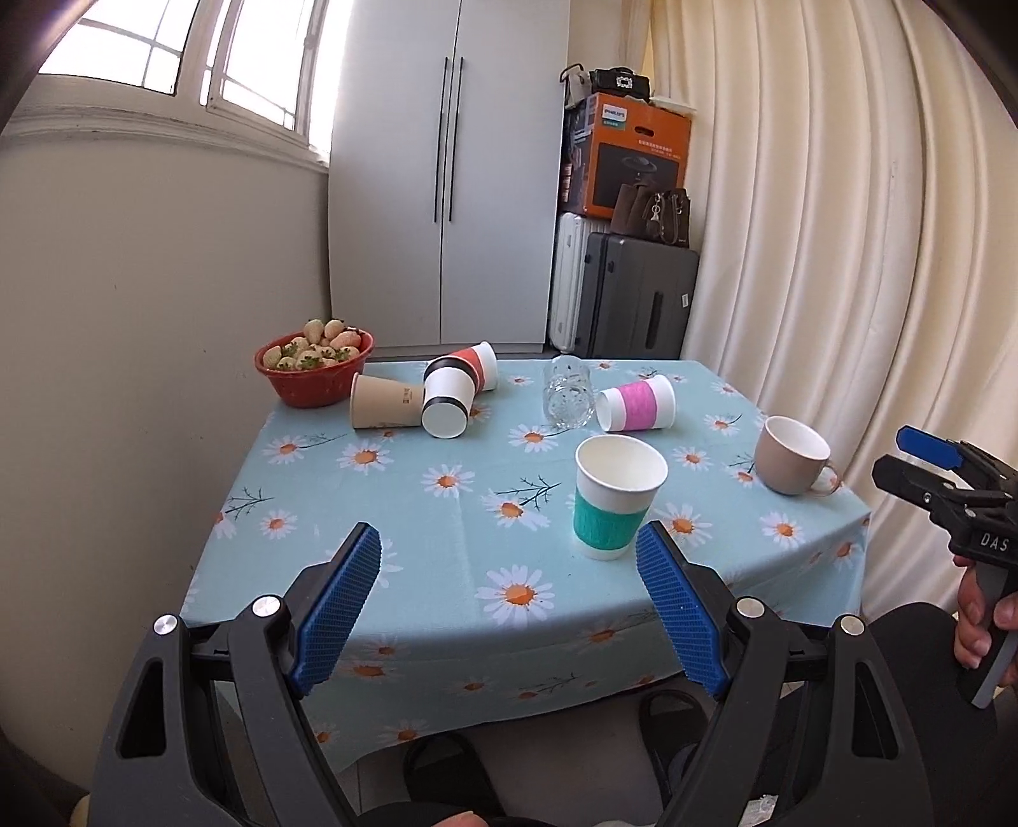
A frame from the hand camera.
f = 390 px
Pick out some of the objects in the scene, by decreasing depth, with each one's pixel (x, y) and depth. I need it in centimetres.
1. black suitcase: [636, 295]; 132.2 cm
2. orange cardboard box: [614, 141]; 119.3 cm
3. red paper cup: [481, 357]; 54.6 cm
4. clear glass: [568, 397]; 49.3 cm
5. white pink paper cup: [651, 403]; 48.3 cm
6. red plastic basket: [324, 386]; 48.2 cm
7. white black paper cup: [450, 383]; 47.2 cm
8. black slipper: [672, 722]; 46.3 cm
9. brown paper cup: [376, 402]; 44.7 cm
10. brown ceramic mug: [790, 455]; 37.3 cm
11. white green paper cup: [619, 477]; 32.7 cm

